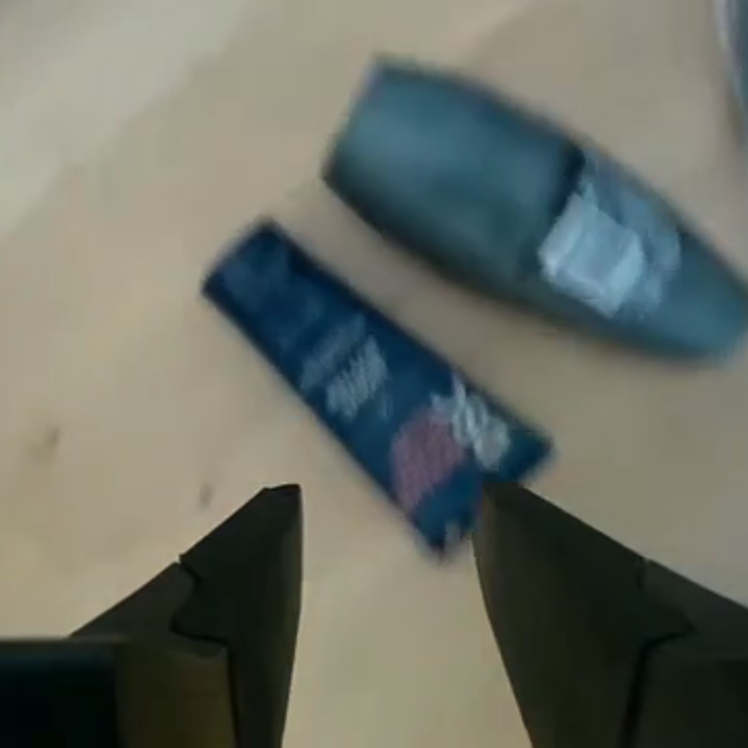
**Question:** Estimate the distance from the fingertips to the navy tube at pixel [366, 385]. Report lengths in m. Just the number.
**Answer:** 0.068

